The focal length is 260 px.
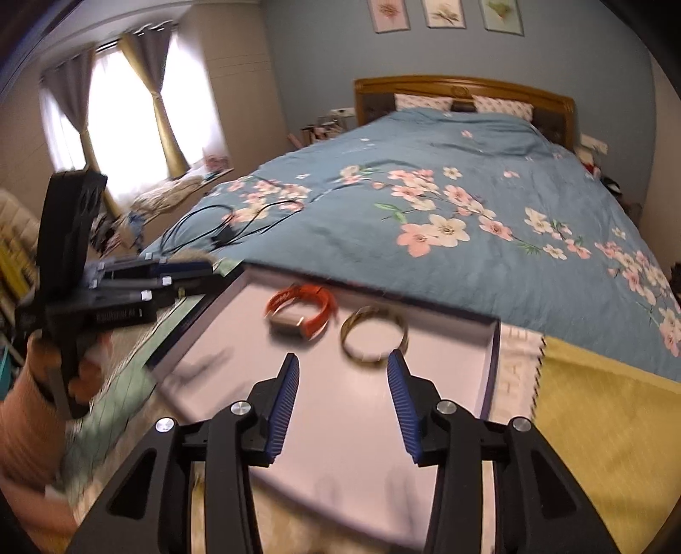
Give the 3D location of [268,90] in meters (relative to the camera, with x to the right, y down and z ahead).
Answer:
(-0.773, -2.137, 2.041)

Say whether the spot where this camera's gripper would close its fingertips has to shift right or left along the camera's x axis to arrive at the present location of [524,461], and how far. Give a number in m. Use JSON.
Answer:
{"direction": "right", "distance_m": 0.048}

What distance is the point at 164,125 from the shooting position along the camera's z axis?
1598 mm

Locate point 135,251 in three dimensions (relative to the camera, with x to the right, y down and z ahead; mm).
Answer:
(-1617, -344, 1550)

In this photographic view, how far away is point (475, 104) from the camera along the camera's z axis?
1.303m

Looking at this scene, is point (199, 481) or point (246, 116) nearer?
point (199, 481)

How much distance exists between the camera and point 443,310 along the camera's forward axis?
8.72 inches

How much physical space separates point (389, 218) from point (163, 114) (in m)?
2.505

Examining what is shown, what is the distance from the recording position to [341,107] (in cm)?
201.6

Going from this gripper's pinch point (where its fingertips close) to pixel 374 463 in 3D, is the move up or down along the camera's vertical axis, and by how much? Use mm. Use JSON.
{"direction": "down", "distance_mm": 84}

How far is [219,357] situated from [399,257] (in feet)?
1.040

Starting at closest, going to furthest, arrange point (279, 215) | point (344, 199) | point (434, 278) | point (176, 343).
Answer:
1. point (176, 343)
2. point (434, 278)
3. point (344, 199)
4. point (279, 215)

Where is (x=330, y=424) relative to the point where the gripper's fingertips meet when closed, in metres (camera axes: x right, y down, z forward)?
(-0.010, 0.063, 0.057)

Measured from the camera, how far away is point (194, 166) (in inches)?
82.60

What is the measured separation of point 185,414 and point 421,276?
37.5 cm

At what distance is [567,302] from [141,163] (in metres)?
2.826

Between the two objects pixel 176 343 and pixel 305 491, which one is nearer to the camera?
pixel 305 491

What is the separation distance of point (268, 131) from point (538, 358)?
9.525 ft

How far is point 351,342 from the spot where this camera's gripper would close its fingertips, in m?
0.110

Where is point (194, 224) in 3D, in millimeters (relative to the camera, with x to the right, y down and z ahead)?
(-511, -246, 781)

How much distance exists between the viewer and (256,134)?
7.133 feet

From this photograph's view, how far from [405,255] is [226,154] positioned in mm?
2359

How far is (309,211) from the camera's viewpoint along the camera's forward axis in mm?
570

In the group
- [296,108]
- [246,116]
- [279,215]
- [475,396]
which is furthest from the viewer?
[296,108]

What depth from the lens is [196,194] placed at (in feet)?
6.222

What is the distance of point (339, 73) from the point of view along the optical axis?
1754mm

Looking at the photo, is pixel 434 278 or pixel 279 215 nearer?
pixel 434 278
